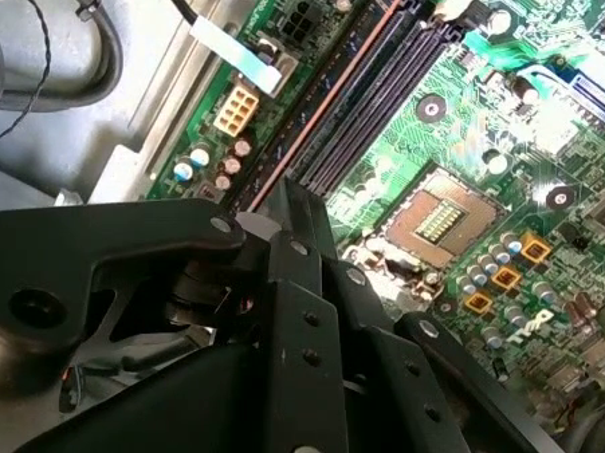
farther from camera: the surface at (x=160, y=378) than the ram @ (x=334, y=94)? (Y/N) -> N
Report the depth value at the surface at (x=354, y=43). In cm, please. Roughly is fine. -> It's about 18 centimetres away.
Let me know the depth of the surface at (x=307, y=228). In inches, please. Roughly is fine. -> That's 6 inches.
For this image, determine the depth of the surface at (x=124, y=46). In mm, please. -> Its depth is about 214 millimetres.
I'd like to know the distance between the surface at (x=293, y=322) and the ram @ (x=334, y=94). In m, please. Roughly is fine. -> Roughly 0.11 metres in a straight line.
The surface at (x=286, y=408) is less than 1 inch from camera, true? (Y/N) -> N
